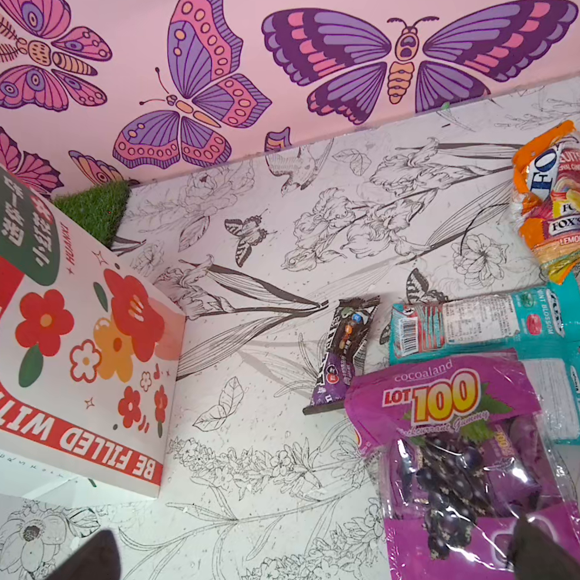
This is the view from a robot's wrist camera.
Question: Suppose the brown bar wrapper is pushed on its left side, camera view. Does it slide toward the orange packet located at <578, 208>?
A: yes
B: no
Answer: A

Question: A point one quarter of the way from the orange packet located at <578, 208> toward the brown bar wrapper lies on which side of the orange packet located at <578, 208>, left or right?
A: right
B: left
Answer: B

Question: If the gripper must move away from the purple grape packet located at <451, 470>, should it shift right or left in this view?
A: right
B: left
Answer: B

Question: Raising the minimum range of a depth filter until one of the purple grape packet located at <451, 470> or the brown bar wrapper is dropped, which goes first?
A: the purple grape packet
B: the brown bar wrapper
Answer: A

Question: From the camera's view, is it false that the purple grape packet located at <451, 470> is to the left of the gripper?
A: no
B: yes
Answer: B

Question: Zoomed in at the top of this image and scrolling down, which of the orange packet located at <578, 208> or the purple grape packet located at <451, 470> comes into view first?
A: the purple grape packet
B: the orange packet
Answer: B

